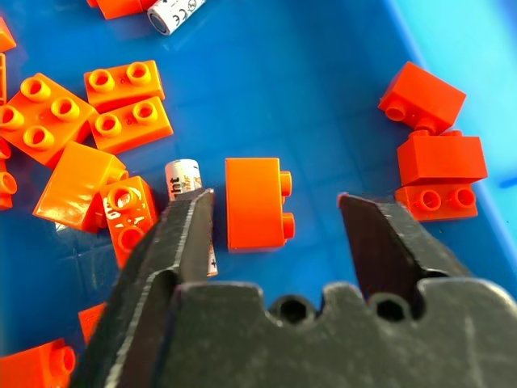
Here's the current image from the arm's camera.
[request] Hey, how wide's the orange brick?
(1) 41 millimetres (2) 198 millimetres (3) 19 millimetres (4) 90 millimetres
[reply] (3)
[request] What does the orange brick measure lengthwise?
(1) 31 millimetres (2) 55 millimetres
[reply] (1)
